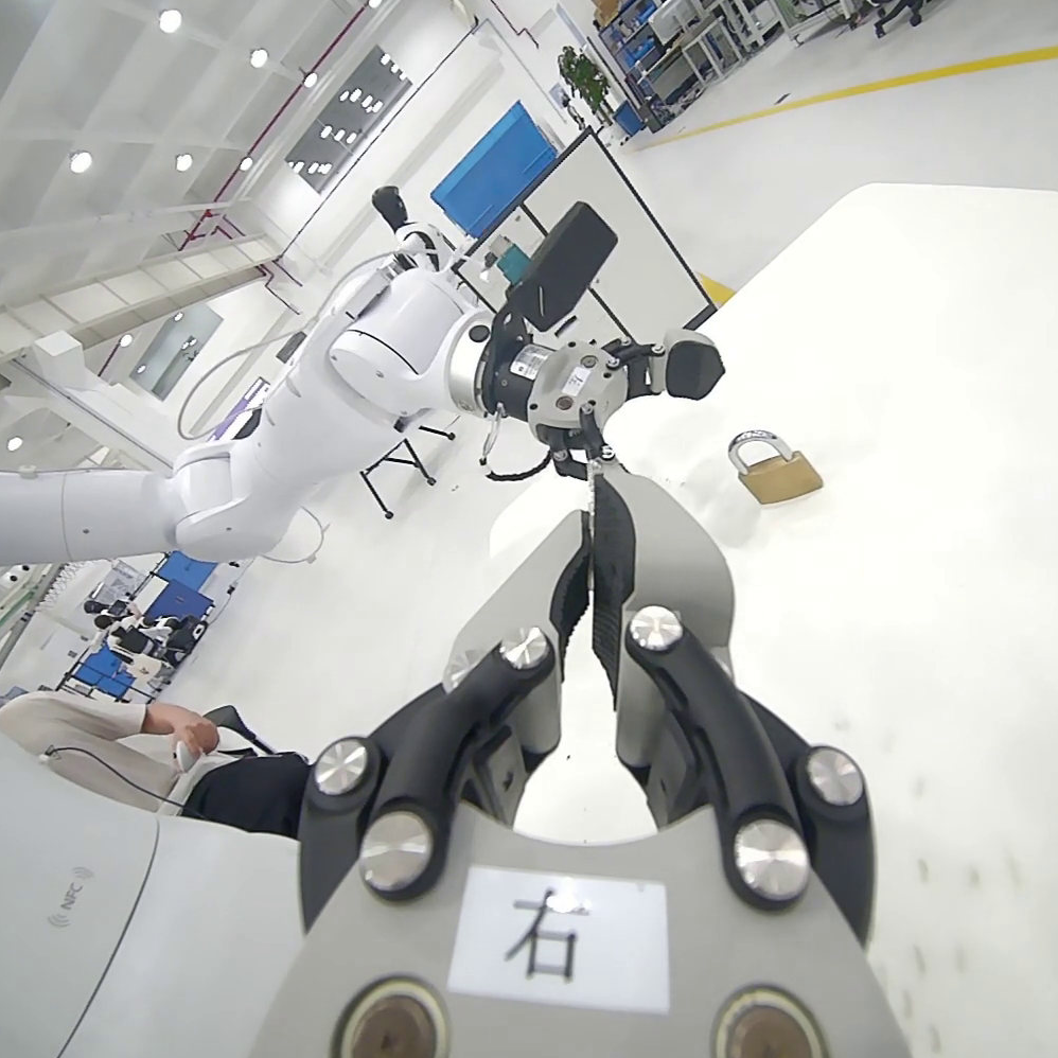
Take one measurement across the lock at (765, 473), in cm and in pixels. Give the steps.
Real span ≈ 4.1 cm
Edges: (747, 490), (792, 450)
Span in pixels = √((792 - 747)² + (490 - 450)²) = 60 px
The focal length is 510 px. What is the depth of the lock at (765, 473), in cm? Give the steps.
Distance from the camera = focal length × real span / span in pixels = 510 × 4.1 / 60 = 34.9 cm
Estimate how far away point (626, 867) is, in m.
0.06
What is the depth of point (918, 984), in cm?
15.9
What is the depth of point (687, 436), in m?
0.48
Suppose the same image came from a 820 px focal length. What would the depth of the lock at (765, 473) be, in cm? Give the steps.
Distance from the camera = focal length × real span / span in pixels = 820 × 4.1 / 60 = 56.0 cm
